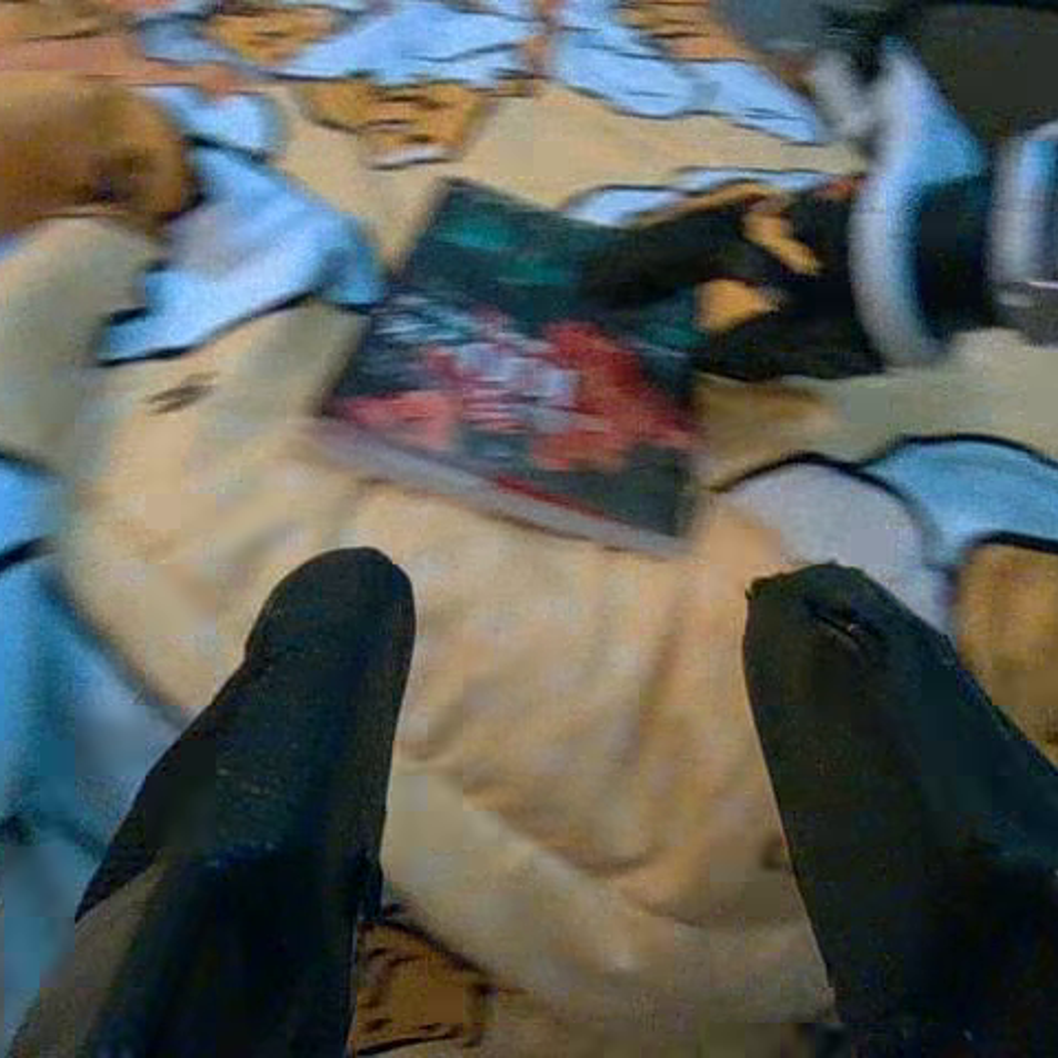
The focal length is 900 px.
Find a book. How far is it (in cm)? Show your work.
Location: (530, 402)
Edges: (375, 312), (692, 415)
Size in the image = sqrt((692 - 375)**2 + (415 - 312)**2) = 333 px
True size ~ 12.9 cm
Distance from the camera = focal length * true size / size in the image = 900 * 12.9 / 333 = 34.9 cm
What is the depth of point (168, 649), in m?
0.266
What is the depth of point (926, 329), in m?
0.264
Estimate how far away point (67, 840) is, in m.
0.278
